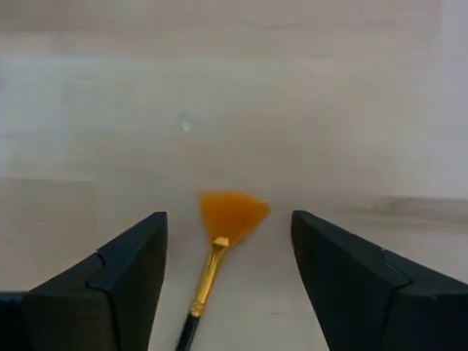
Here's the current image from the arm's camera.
The vertical component of the fan brush at (218, 245)'s offset from the gripper axis, in the wrist image, is 1.0 cm down.
Taken left-right from the claw, the fan brush at (218, 245) is located 0.6 cm left.
